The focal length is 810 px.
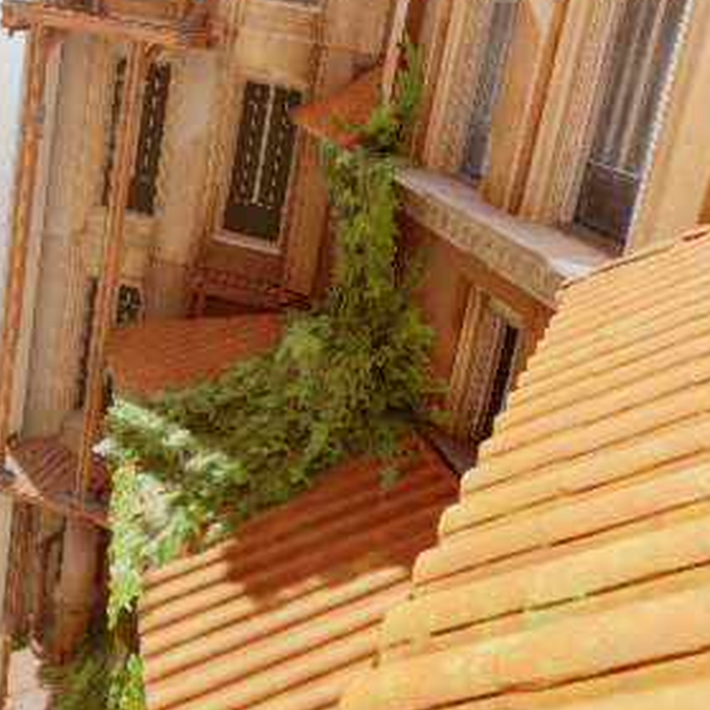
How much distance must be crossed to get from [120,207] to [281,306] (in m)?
2.99

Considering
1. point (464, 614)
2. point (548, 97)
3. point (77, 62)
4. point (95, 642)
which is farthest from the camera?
point (95, 642)

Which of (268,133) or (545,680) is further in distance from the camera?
(268,133)

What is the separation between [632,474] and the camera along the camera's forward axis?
2231 mm

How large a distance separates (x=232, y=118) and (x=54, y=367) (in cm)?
551

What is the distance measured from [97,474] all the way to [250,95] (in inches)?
270

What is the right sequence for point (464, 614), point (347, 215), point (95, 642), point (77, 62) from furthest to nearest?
point (95, 642)
point (77, 62)
point (347, 215)
point (464, 614)

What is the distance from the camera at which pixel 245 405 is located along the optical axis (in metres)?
10.0

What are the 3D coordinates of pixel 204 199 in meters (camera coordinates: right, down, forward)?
(-2.45, -2.53, 12.80)

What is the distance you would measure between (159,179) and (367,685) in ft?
39.6

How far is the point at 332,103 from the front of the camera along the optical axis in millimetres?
11396

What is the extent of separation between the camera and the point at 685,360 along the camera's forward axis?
288 centimetres

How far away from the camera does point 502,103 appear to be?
24.7ft

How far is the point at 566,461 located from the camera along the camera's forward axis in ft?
8.39

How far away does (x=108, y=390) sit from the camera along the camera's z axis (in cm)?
1471

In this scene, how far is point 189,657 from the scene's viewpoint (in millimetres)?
7045

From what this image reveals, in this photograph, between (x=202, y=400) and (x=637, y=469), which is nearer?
(x=637, y=469)

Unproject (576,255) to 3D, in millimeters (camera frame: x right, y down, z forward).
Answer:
(1659, -790, 6301)

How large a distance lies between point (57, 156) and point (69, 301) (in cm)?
256

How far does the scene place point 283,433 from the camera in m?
9.11

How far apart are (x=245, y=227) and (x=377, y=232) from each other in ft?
14.8

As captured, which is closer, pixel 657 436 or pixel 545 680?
pixel 545 680

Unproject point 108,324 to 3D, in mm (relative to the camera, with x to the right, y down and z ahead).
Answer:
(-3752, -497, 12150)
